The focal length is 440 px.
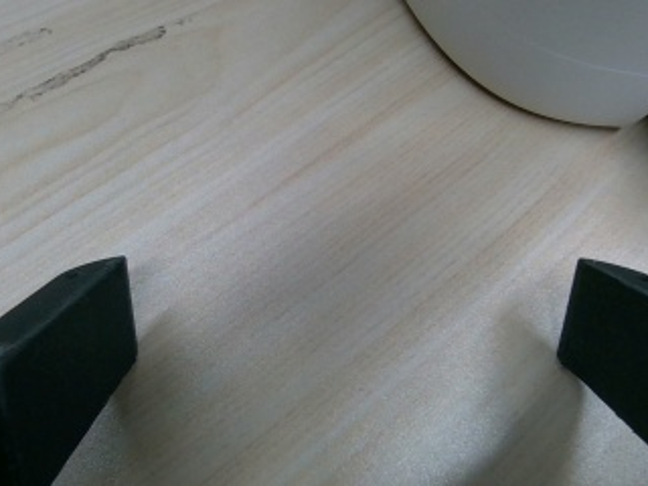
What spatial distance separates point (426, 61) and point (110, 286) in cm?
11.5

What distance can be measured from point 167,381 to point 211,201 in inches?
1.82

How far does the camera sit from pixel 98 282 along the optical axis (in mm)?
70

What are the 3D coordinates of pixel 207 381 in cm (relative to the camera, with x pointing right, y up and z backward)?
(-2.6, -3.0, -9.5)

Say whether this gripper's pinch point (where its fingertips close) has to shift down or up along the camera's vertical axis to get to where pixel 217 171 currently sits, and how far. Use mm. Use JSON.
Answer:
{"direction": "up", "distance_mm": 27}

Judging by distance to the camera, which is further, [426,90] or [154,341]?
[426,90]

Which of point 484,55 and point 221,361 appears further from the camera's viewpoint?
point 484,55

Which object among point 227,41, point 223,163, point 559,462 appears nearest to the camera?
point 559,462

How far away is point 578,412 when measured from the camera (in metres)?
0.095

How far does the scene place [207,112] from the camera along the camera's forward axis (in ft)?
0.421

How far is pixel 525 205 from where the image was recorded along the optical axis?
117 millimetres

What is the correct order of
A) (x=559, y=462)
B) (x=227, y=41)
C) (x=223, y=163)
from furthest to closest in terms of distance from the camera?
(x=227, y=41) > (x=223, y=163) > (x=559, y=462)

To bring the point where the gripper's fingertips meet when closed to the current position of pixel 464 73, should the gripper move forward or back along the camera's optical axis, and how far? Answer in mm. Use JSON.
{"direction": "forward", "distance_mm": 24}

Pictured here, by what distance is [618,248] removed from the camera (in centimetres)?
11.2

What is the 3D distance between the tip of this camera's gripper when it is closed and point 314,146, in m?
0.037

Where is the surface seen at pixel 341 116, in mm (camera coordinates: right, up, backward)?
(5, 37, -129)

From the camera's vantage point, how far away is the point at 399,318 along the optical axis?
103 millimetres

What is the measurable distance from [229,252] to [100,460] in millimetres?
52

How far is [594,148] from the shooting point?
12.6cm

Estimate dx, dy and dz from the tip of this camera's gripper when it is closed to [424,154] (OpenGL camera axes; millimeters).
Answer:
(22, 32, -10)

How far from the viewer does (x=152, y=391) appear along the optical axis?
0.309 ft

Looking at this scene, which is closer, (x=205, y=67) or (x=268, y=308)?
(x=268, y=308)

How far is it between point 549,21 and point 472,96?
1.22 inches

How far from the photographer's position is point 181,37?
14.2 cm

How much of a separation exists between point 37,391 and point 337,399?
5.8 cm

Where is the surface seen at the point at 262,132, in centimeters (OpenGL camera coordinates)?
(-1.8, 3.2, -12.5)

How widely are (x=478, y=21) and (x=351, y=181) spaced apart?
5.4 centimetres
